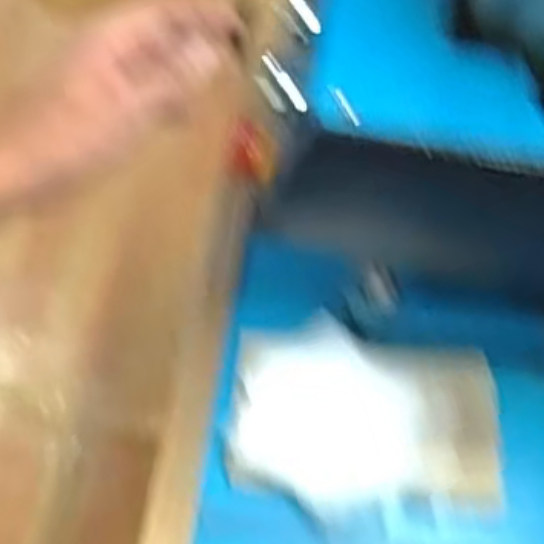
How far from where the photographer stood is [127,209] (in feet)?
5.12

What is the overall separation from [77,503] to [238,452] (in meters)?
0.88

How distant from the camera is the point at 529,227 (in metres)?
0.62

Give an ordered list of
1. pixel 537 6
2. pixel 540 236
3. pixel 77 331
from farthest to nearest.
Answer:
pixel 77 331 → pixel 540 236 → pixel 537 6

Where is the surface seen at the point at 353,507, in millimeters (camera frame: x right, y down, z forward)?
(55, 154, 638)

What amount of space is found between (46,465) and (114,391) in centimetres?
17.7

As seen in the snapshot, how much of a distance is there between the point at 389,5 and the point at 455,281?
8.21 inches

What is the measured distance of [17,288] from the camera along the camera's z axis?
161.1cm

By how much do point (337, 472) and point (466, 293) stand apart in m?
0.15

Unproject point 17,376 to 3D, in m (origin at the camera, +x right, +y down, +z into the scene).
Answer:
(-0.413, 0.164, 1.552)

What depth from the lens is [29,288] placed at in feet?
5.29

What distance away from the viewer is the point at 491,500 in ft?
2.12

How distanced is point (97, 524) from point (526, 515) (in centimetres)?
90.9

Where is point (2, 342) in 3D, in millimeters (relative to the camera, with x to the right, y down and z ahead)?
(-448, 112, 1579)

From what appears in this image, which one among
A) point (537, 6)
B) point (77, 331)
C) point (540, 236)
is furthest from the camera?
point (77, 331)

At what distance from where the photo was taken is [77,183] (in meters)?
1.56

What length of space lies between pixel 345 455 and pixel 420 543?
0.07 metres

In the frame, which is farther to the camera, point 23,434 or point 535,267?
point 23,434

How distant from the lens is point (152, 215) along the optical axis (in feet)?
5.08

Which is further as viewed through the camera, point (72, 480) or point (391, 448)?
point (72, 480)

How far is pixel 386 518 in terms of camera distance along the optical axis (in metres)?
0.64

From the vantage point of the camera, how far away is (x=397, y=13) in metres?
0.53
